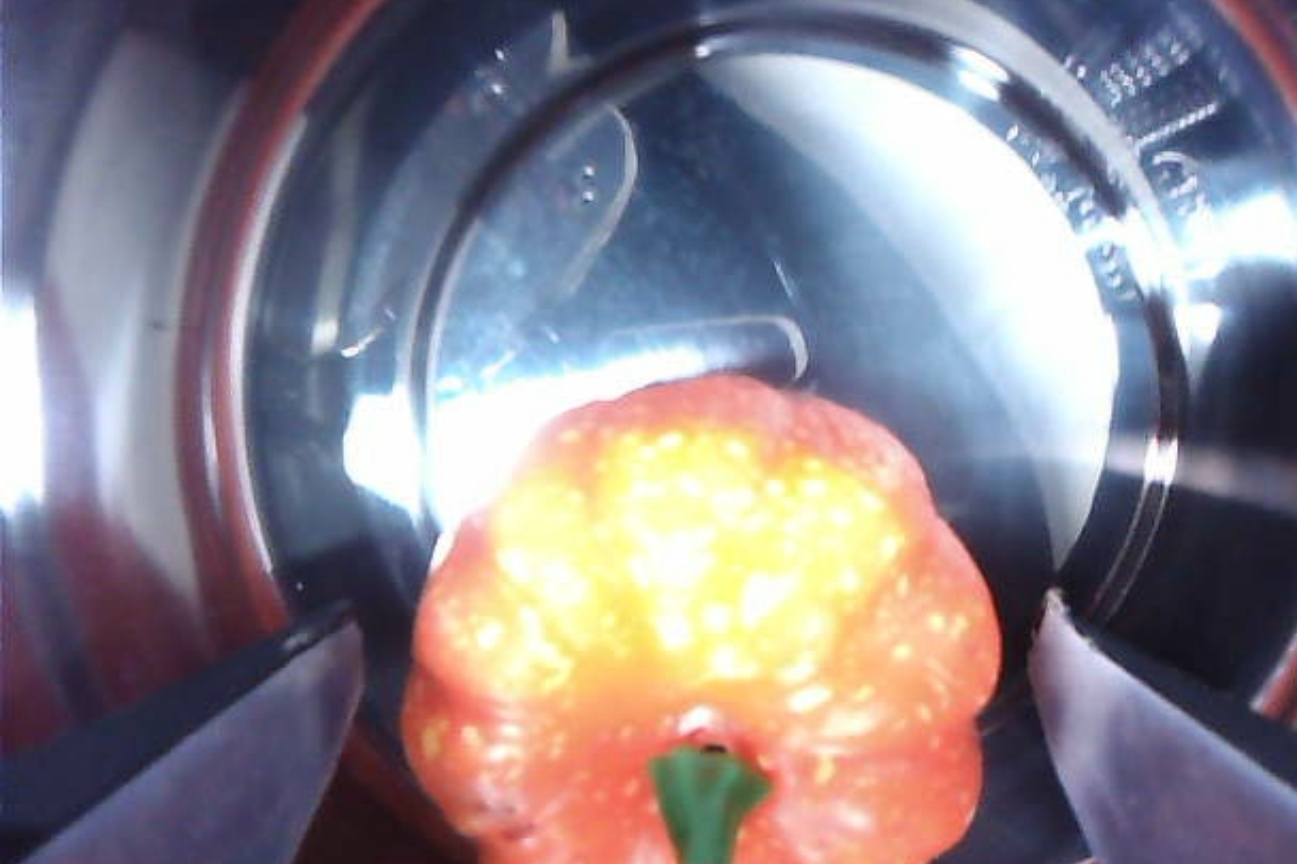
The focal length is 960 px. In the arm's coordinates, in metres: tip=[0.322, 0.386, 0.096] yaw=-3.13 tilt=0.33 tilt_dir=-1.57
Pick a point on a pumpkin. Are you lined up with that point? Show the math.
Pumpkin: pixel (705, 668)
Spot straight below the gripper: (698, 628)
Offset right in the picture ≈ 0.000 m
Offset up in the picture ≈ 0.003 m
Picture right, in the arm's axes = (cos(yaw), sin(yaw)) = (cos(-3.13), sin(-3.13)) = (-1.000, -0.012)
Picture up, in the arm's axes = (-sin(yaw), cos(yaw)) = (0.012, -1.000)
Move = offset right · picture right + offset up · picture up = 0.000 · (-1.000, -0.012) + 0.003 · (0.012, -1.000) = (0.000, -0.003) m
Goal = tip + move = (0.322, 0.386) + (0.000, -0.003) = (0.322, 0.383) m
Distance to move = √(0.000² + (-0.003)²) = 0.003 m
Lined up (within 0.02 m)? 0.003 < 0.02, so yes
